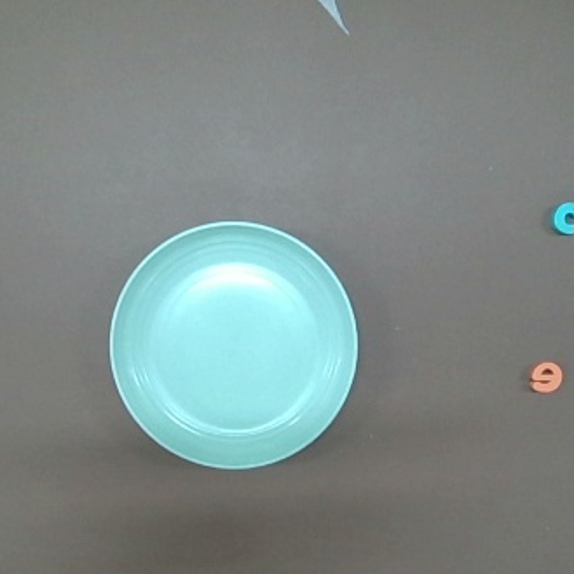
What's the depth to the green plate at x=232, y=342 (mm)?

Around 557 mm

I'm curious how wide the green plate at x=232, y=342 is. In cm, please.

Around 19.7 cm

